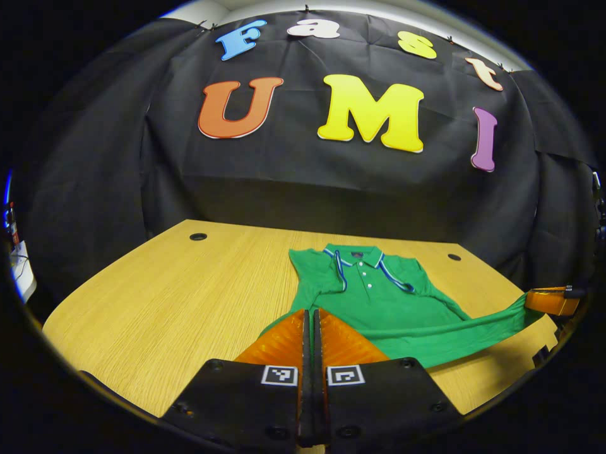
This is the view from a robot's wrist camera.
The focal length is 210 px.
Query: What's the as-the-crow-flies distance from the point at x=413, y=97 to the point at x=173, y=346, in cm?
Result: Approximately 89.9 cm
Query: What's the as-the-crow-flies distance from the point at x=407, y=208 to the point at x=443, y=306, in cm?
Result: Approximately 40.9 cm
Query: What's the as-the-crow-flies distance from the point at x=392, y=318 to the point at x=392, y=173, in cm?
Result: Approximately 47.4 cm
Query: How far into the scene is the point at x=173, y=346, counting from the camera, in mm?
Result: Approximately 178 mm
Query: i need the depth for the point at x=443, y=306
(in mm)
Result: Approximately 270 mm
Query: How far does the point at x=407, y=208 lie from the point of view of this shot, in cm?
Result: Approximately 59.4 cm
